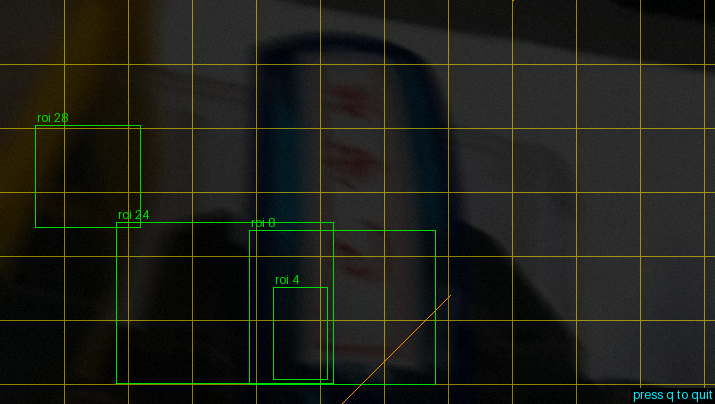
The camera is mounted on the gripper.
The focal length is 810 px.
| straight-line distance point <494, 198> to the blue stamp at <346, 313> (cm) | 10.1 |
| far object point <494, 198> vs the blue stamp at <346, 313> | point <494, 198> |
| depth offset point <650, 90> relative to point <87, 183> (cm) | 14.8 |
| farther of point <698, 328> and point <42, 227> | point <698, 328> |
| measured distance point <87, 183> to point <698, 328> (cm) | 19.8 |
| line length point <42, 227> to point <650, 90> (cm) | 24.6 |
